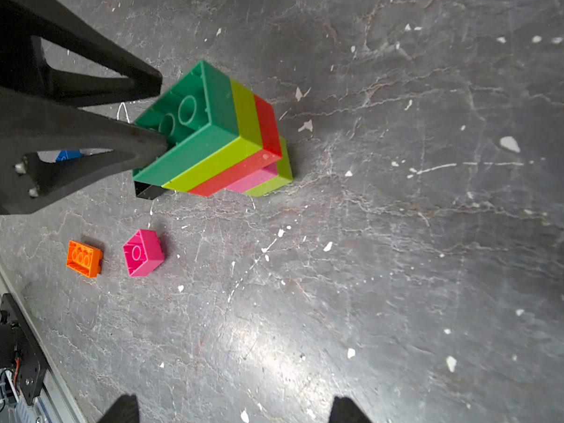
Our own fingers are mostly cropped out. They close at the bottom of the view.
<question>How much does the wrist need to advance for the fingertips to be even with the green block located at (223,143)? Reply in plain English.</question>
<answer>For the fingertips to be even with the green block located at (223,143), the arm must advance 4 in.</answer>
